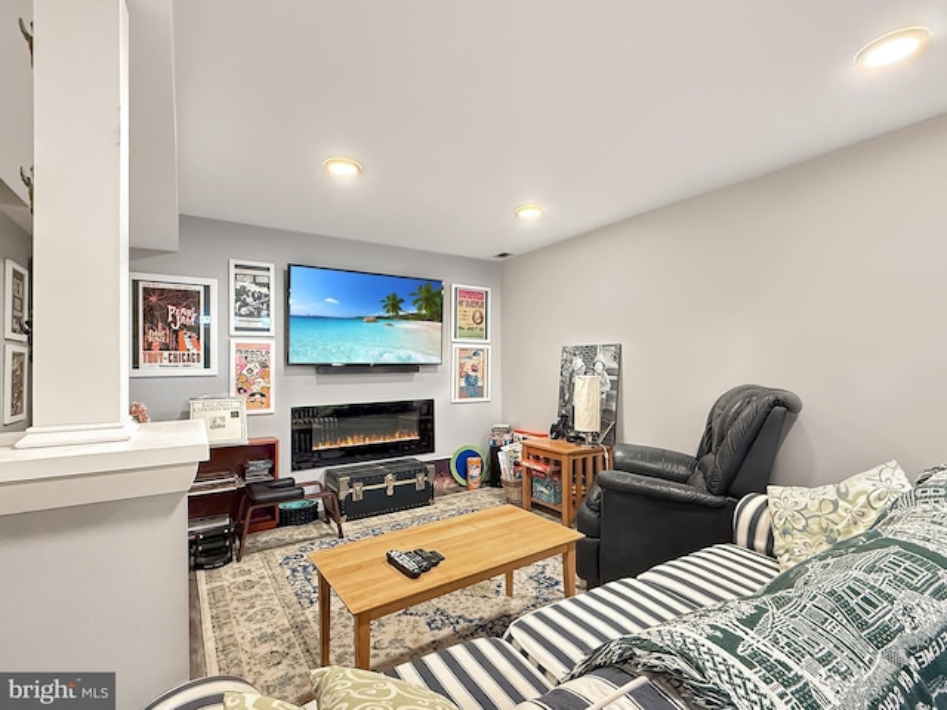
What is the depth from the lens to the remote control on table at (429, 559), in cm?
188.6
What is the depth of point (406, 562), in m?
1.82
